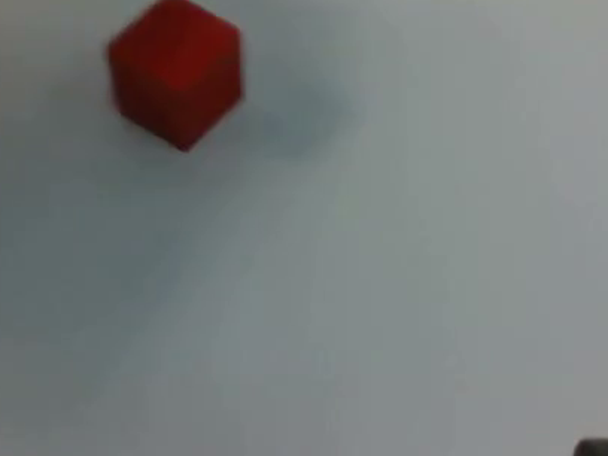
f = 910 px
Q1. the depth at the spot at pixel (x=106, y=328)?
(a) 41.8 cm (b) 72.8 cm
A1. (a) 41.8 cm

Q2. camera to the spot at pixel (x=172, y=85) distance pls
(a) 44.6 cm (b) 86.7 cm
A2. (a) 44.6 cm

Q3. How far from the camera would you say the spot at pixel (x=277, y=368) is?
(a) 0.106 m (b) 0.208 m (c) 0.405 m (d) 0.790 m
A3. (c) 0.405 m

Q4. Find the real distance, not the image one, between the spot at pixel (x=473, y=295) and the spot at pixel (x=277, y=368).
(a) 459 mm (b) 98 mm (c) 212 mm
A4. (b) 98 mm

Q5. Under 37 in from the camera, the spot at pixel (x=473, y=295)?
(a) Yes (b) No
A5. (a) Yes

